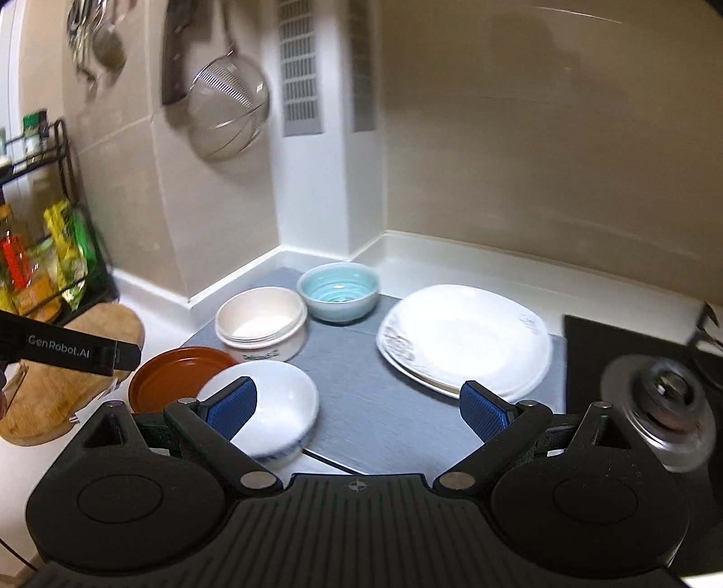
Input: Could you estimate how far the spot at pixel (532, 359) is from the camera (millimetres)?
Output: 352 millimetres
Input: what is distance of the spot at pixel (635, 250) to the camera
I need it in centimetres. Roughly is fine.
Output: 43 centimetres
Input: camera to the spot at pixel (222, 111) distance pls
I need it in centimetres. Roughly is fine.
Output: 38 centimetres
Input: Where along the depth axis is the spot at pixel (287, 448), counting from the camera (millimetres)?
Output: 252 millimetres
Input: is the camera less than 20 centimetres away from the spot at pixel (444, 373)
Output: no
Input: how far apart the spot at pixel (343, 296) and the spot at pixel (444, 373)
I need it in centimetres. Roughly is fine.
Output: 22 centimetres
